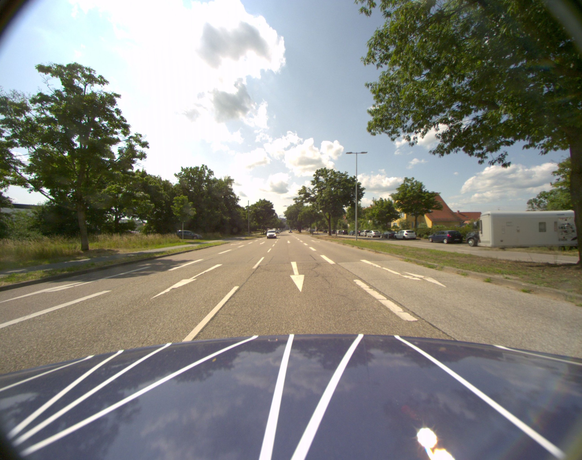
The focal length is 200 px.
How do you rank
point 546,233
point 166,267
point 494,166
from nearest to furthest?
point 494,166 → point 166,267 → point 546,233

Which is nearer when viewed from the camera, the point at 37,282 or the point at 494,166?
the point at 37,282

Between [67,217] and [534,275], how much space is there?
4247 cm

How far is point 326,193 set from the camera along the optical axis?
34688 millimetres

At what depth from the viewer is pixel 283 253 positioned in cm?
1474

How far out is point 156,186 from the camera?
3235 cm

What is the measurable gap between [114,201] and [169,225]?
2300 centimetres

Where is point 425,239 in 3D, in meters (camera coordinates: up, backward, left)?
(-1.11, -29.54, -19.30)

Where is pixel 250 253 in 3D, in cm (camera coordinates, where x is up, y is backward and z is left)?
(-161, -1572, 318)

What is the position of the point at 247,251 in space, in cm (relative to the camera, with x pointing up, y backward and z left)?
(-162, -1738, 381)

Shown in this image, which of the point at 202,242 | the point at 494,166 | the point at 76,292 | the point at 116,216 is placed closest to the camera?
the point at 76,292

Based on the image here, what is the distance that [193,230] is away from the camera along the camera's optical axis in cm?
3970

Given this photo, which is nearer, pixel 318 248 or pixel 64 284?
pixel 64 284

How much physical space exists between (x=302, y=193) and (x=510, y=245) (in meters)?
26.2

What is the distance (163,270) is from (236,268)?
136 inches

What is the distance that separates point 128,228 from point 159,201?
6.82m

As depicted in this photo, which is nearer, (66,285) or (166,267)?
(66,285)

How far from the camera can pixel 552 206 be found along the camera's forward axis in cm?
1470

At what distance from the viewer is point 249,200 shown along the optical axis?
5634cm

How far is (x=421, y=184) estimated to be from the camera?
3225cm

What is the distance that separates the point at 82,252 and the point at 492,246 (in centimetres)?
3462

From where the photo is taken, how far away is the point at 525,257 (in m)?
12.2

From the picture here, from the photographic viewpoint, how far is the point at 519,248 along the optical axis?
1473 centimetres
